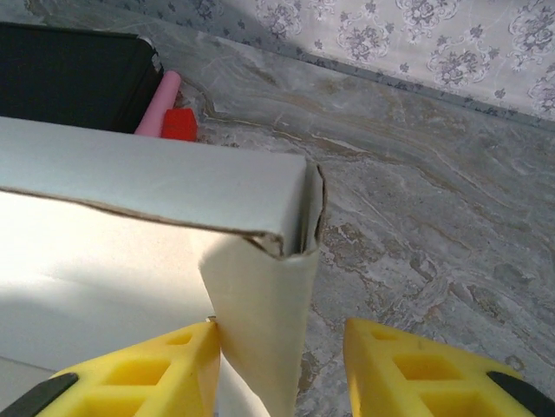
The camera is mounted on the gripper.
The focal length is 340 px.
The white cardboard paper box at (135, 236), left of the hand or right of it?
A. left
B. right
A

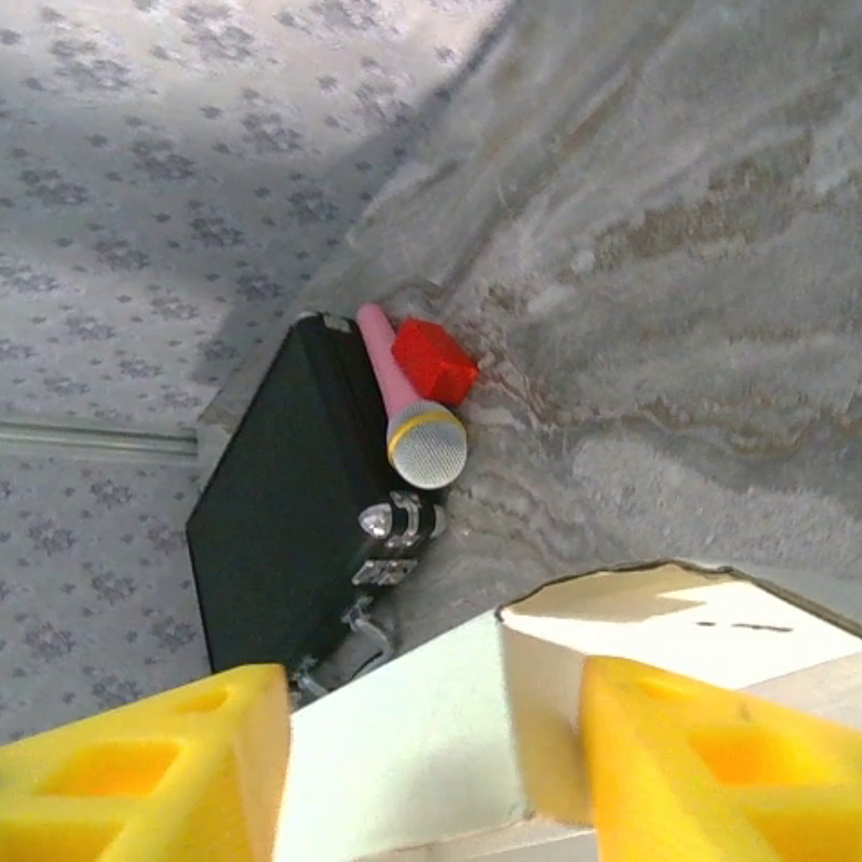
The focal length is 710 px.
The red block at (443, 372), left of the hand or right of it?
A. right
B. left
A

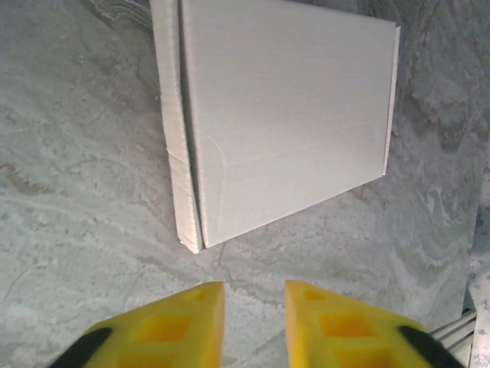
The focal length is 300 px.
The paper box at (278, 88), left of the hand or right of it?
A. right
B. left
A

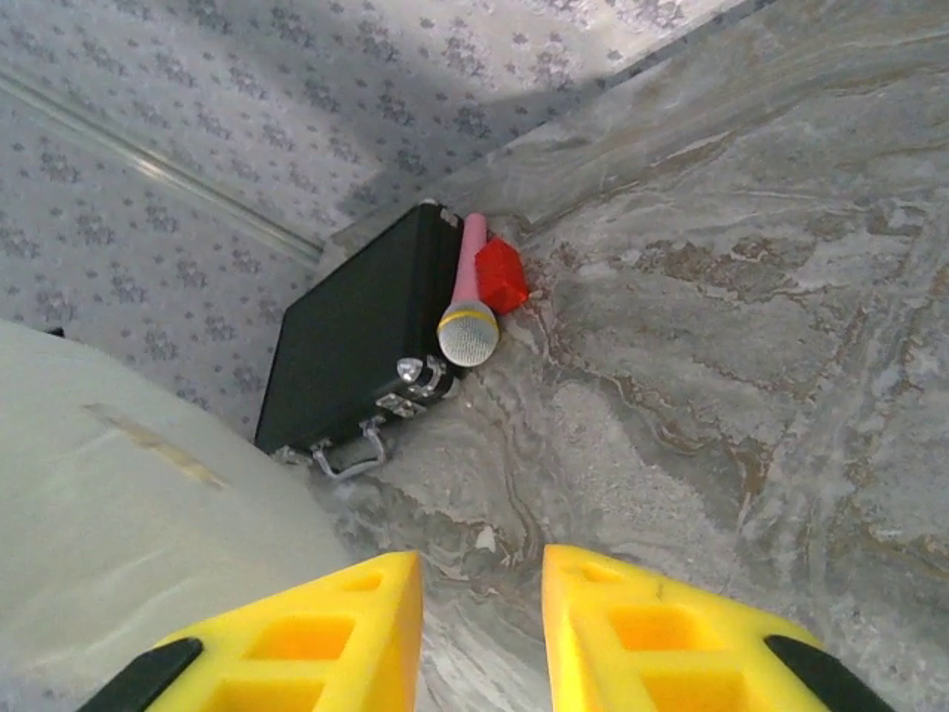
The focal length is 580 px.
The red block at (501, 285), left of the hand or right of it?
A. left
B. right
B

